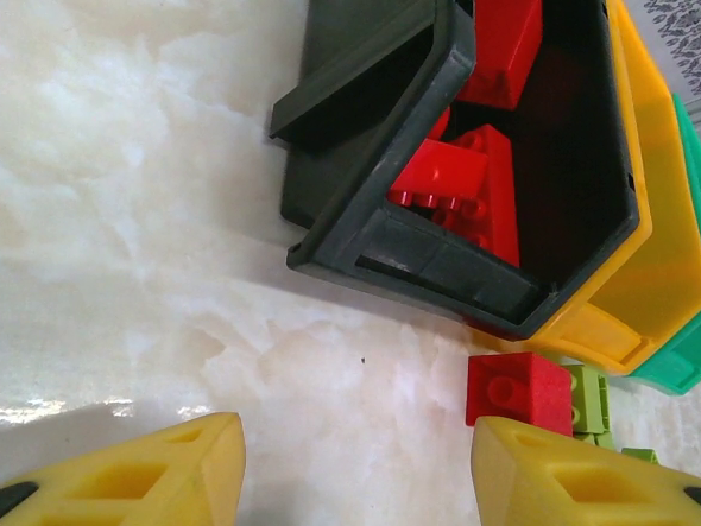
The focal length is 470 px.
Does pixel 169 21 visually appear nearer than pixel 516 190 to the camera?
Yes

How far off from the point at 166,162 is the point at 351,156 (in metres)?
0.053

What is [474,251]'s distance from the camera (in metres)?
0.155

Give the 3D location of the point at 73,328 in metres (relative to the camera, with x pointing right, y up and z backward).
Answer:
(-0.065, -0.015, -0.110)

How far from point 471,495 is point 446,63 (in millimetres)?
176

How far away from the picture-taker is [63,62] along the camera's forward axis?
121 millimetres

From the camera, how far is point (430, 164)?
6.54 inches

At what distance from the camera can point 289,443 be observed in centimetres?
14.3

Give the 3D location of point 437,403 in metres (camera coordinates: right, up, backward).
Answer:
(0.037, -0.059, -0.196)

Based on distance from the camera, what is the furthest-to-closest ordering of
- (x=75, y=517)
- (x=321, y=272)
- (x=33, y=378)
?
(x=321, y=272) → (x=33, y=378) → (x=75, y=517)

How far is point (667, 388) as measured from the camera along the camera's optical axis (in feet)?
1.047

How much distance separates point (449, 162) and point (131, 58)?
0.358ft

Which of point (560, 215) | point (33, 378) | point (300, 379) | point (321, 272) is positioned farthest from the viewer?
point (560, 215)

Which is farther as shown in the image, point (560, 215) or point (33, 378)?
point (560, 215)

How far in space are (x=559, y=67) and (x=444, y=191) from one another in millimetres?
93

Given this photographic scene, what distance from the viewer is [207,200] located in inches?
5.56

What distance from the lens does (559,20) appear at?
0.218 meters

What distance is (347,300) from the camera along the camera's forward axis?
0.172 meters

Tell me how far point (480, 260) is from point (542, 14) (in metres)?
0.146

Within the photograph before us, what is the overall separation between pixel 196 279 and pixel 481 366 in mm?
138

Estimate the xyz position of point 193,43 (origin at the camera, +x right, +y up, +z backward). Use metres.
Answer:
(-0.050, 0.070, -0.149)

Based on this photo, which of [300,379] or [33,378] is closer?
[33,378]

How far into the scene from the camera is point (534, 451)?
0.074 meters
